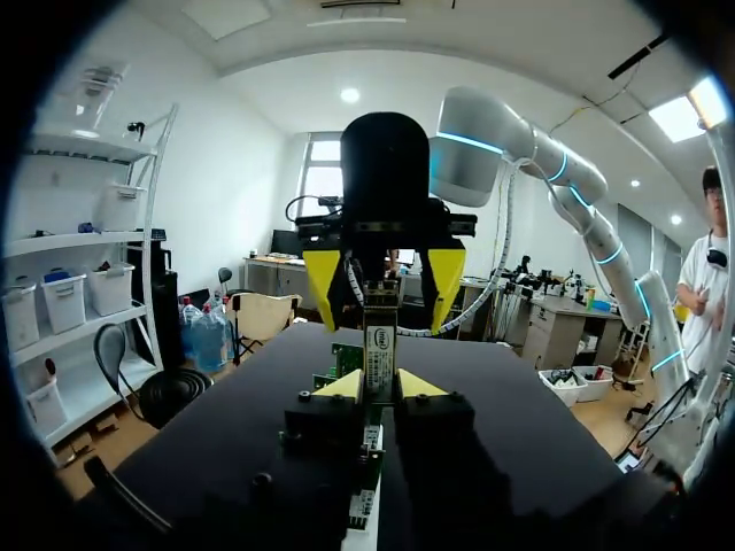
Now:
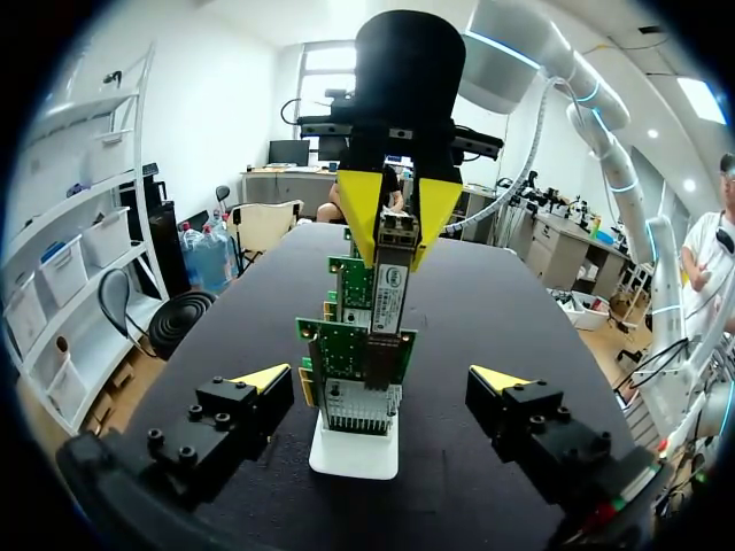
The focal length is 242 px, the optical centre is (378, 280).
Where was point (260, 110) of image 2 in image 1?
[265, 197]
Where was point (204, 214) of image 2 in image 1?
[206, 292]
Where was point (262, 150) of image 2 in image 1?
[265, 238]
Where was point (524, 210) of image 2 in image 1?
[519, 297]
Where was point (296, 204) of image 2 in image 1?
[295, 299]
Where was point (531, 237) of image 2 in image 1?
[527, 322]
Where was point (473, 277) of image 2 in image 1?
[464, 376]
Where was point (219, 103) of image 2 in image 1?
[229, 184]
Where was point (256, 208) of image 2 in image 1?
[256, 297]
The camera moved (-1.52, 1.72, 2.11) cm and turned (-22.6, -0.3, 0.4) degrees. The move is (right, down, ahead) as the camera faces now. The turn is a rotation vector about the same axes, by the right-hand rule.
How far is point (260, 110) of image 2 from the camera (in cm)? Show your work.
In image 1: (265, 197)
Lens distortion: too large to triangulate
Depth: about 222.0 cm
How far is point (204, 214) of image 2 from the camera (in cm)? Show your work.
In image 1: (206, 292)
Lens distortion: too large to triangulate
Depth: about 187.4 cm
